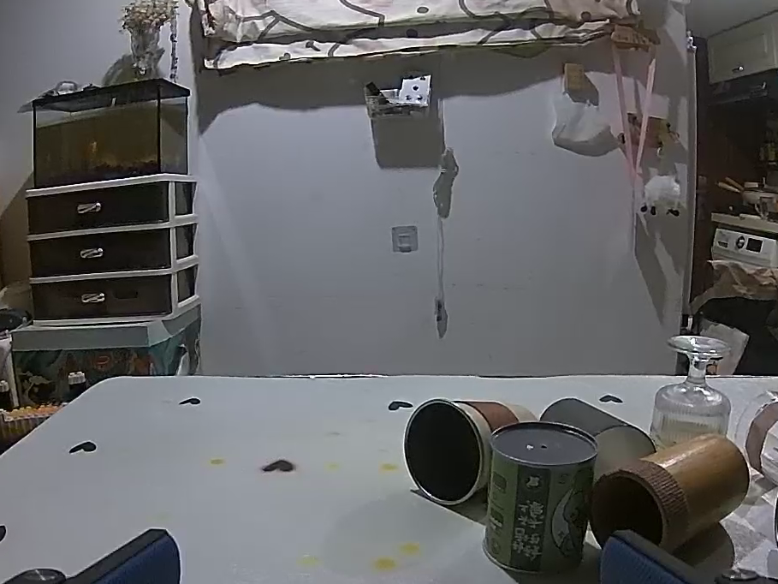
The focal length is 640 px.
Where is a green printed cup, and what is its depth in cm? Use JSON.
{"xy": [538, 499], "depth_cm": 38.8}
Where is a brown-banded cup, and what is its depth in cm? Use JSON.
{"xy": [453, 452], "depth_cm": 50.7}
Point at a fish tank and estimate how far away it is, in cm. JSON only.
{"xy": [109, 138], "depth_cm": 112.8}
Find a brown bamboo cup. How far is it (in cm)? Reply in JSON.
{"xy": [671, 499], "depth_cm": 37.6}
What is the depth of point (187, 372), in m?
1.324
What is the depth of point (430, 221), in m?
1.344
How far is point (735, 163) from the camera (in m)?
3.150
